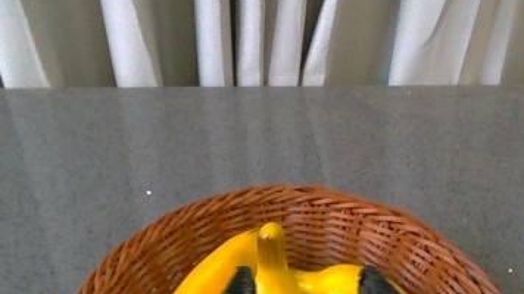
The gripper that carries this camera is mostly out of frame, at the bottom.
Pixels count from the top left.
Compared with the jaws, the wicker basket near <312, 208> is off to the right.
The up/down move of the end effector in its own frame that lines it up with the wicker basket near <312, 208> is 16 centimeters down.
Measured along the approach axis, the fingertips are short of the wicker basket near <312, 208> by 24 centimeters.
